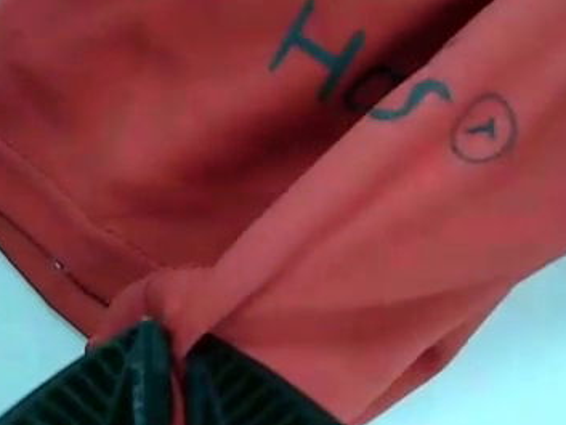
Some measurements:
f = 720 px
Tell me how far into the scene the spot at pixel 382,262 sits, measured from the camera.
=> About 14 centimetres
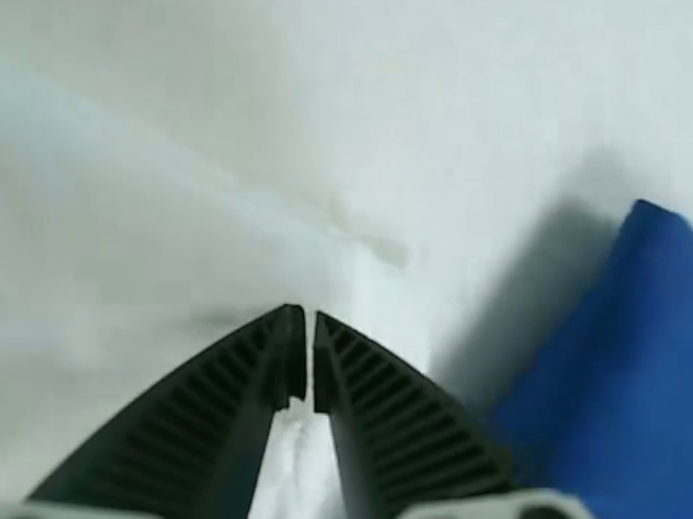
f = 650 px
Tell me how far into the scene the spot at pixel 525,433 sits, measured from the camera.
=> About 14 centimetres
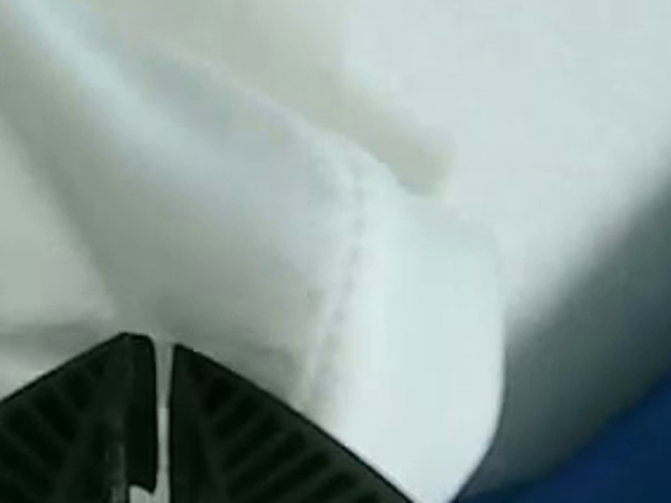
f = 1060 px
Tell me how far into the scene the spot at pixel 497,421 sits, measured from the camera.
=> About 15 centimetres
